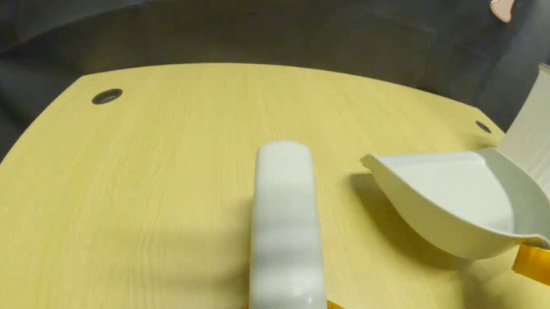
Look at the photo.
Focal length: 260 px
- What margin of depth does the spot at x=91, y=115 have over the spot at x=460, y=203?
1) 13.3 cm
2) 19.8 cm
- 1)
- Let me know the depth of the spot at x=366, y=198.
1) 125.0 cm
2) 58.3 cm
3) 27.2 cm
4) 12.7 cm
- 3)
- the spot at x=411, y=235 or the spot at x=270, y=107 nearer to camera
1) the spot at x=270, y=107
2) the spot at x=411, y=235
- 2)
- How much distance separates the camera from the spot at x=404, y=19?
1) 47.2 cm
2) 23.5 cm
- 1)
